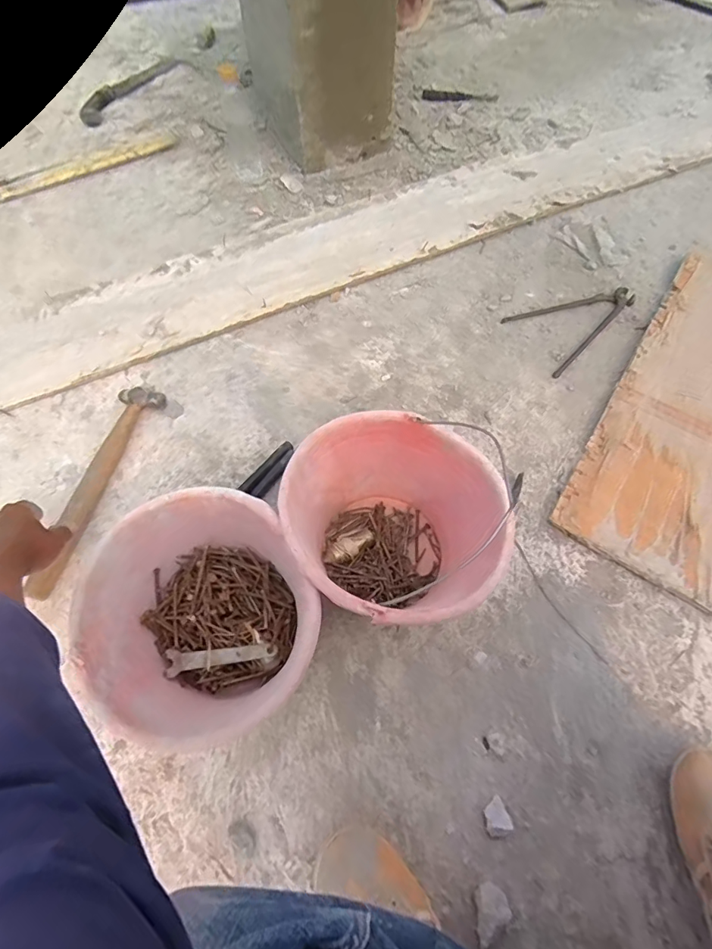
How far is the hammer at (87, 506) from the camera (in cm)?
66.8
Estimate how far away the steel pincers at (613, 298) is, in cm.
82.3
